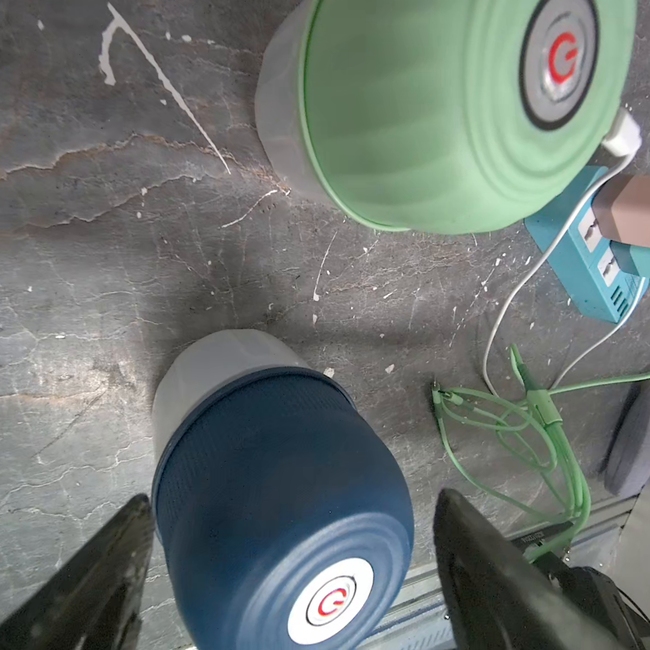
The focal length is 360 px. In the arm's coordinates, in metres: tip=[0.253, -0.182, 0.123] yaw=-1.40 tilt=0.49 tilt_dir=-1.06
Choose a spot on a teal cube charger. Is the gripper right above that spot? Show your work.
Teal cube charger: pixel (648, 262)
Where the gripper would land: (278, 485)
Error right in the picture ≈ 0.316 m
Error up in the picture ≈ 0.026 m
Picture right, in the arm's axes = (cos(yaw), sin(yaw)) = (cos(-1.40), sin(-1.40)) = (0.170, -0.985)
Picture up, in the arm's axes = (-sin(yaw), cos(yaw)) = (0.985, 0.170)
Move = error right × picture right + error up × picture up = 0.316 × (0.170, -0.985) + 0.026 × (0.985, 0.170) = (0.079, -0.307) m
Goal = tip + move = (0.253, -0.182) + (0.079, -0.307) = (0.332, -0.489) m
Distance to move = √(0.079² + (-0.307)²) = 0.317 m
Lined up (within 0.02 m)? 0.317 ≥ 0.02, so no
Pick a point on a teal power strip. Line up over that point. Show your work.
Teal power strip: pixel (601, 287)
Where the gripper would land: (278, 485)
Error right in the picture ≈ 0.314 m
Error up in the picture ≈ 0.003 m
Picture right, in the arm's axes = (cos(yaw), sin(yaw)) = (cos(-1.40), sin(-1.40)) = (0.170, -0.985)
Picture up, in the arm's axes = (-sin(yaw), cos(yaw)) = (0.985, 0.170)
Move = error right × picture right + error up × picture up = 0.314 × (0.170, -0.985) + 0.003 × (0.985, 0.170) = (0.056, -0.309) m
Goal = tip + move = (0.253, -0.182) + (0.056, -0.309) = (0.309, -0.491) m
Distance to move = √(0.056² + (-0.309)²) = 0.314 m
Lined up before the move (within 0.02 m)? 0.314 ≥ 0.02, so no
